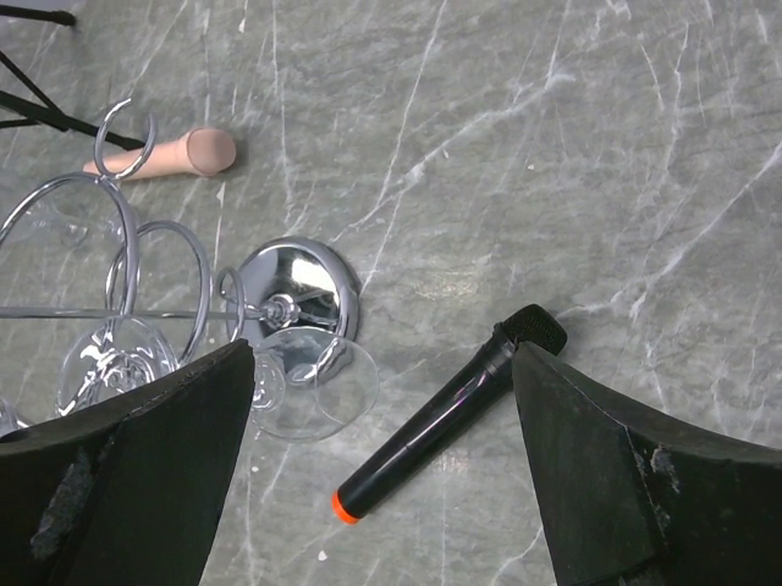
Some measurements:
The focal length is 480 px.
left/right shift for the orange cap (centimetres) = left 4.5
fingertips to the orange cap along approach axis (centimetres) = 3.3
